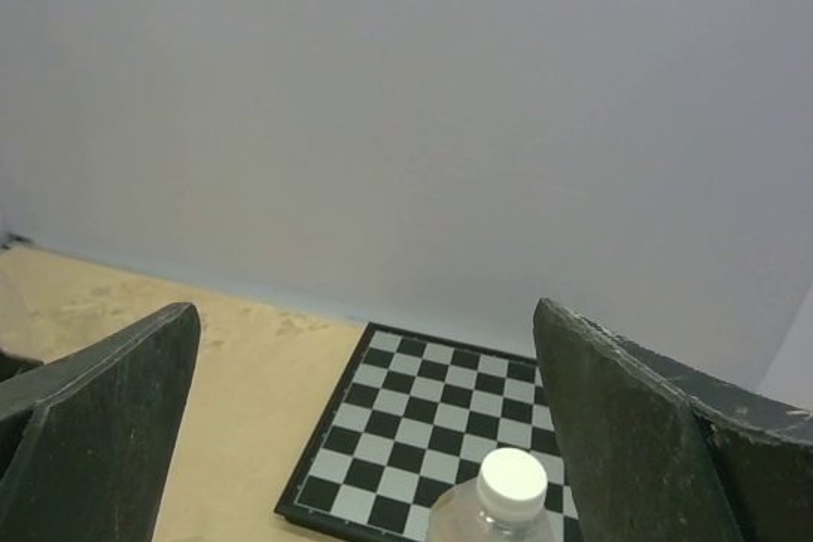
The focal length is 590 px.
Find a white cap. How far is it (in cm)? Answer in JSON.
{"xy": [512, 477], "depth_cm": 34.1}
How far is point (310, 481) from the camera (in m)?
0.578
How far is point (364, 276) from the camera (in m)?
0.835
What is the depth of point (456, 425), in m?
0.652
